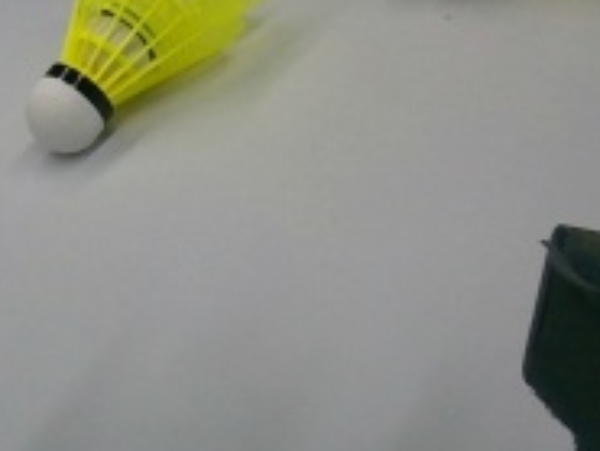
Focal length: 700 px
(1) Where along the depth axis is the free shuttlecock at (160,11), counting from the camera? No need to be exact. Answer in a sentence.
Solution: The depth of the free shuttlecock at (160,11) is 0.25 meters.
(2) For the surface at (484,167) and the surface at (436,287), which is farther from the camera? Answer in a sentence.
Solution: Comparing the surface at (484,167) with the surface at (436,287), the object at greater depth is the surface at (484,167).
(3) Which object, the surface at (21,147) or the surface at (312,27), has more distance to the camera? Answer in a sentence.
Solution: Between the surface at (21,147) and the surface at (312,27), the object deeper in the scene is the surface at (312,27).
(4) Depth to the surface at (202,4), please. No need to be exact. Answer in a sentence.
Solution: In this image, the depth of the surface at (202,4) is roughly 0.26 meters.
